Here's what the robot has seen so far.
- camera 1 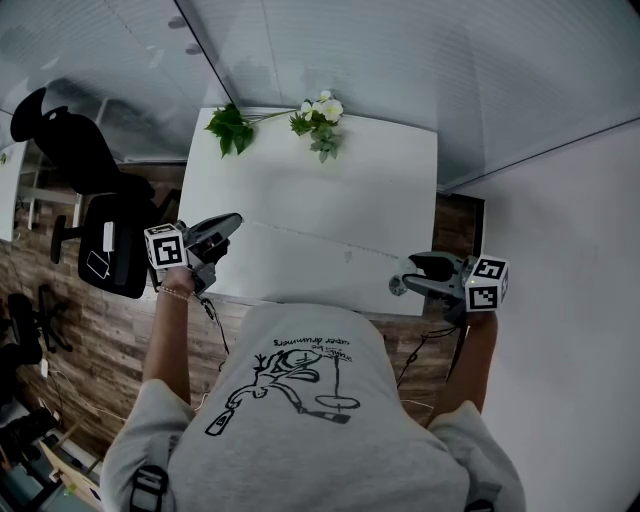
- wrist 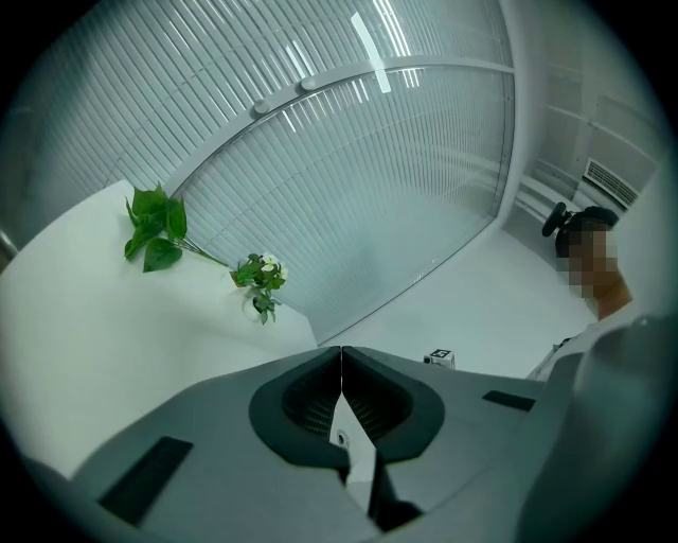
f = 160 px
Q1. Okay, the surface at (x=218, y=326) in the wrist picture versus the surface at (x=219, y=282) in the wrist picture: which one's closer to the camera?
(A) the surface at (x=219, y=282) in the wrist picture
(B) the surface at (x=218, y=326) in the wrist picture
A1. B

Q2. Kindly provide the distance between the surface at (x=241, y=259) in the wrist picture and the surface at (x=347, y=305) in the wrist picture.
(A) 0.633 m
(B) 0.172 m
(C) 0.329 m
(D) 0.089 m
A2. A

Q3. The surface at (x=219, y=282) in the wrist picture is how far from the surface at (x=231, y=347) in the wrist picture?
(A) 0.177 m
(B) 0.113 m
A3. A

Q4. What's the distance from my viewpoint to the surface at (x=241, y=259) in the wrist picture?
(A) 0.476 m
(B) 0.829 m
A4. A

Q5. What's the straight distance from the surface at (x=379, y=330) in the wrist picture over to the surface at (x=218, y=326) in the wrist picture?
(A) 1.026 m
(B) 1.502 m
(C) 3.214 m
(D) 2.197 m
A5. A

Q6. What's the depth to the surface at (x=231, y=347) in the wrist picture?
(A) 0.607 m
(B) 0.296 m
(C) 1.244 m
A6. B

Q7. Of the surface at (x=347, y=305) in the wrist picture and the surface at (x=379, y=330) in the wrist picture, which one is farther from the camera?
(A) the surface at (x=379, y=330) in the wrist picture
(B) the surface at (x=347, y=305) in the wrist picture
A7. A

